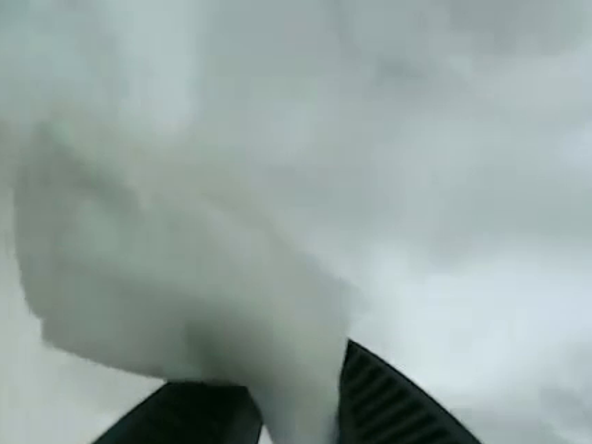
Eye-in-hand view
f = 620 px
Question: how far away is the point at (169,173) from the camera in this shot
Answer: It's roughly 14.5 cm from the lens.

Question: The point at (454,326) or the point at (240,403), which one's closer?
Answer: The point at (240,403) is the nearer one.

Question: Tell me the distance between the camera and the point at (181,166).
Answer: The point at (181,166) sits about 14.6 cm away.

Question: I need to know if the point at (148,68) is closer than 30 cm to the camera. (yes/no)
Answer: yes

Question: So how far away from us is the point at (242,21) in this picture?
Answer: I'd estimate 14.1 cm.

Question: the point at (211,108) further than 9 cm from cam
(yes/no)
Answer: yes

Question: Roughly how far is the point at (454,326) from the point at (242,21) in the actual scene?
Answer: About 9.1 cm apart.

